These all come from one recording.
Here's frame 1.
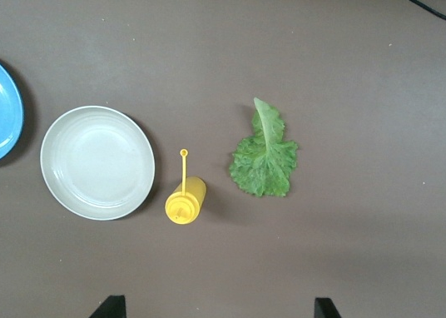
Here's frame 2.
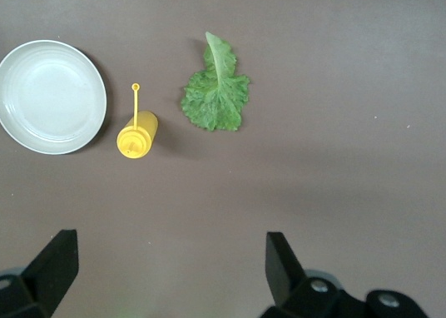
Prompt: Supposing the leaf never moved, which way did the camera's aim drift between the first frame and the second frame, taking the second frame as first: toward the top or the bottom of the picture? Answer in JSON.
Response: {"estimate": "the top"}

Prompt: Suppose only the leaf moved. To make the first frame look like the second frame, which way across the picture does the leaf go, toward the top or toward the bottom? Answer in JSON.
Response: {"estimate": "toward the top"}

